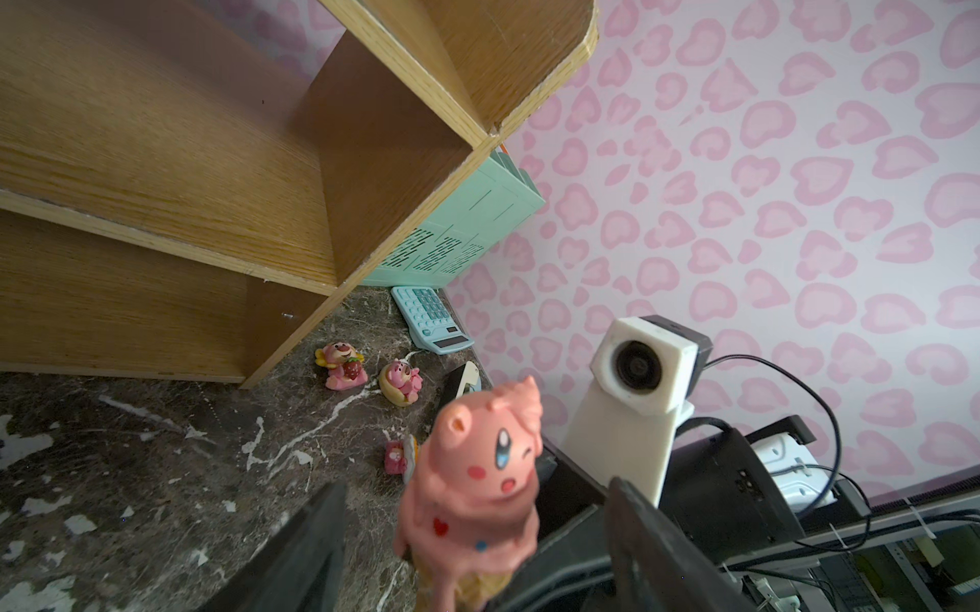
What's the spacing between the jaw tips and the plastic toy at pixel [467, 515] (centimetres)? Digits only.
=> 1.0
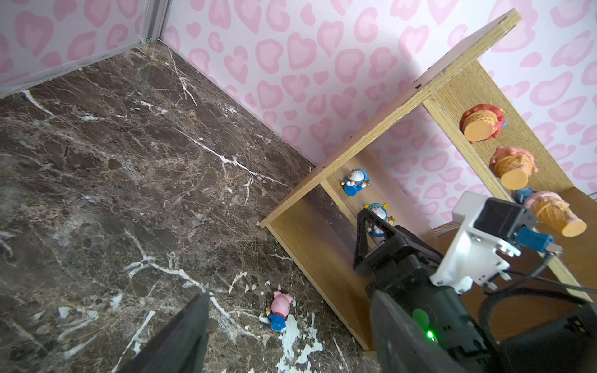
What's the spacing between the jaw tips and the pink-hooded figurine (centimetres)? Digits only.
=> 26.6
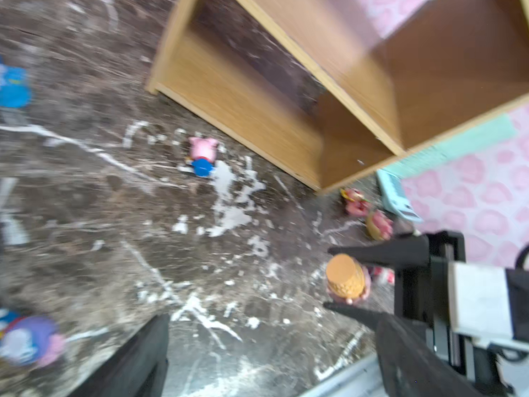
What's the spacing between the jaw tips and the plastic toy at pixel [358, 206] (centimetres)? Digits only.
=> 42.6
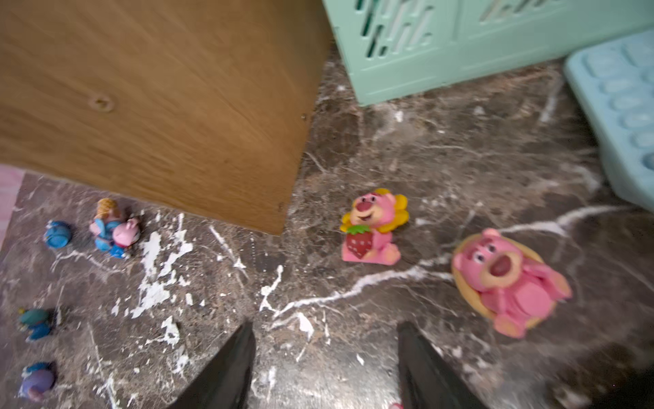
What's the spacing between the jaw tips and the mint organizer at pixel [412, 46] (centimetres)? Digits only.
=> 19.9
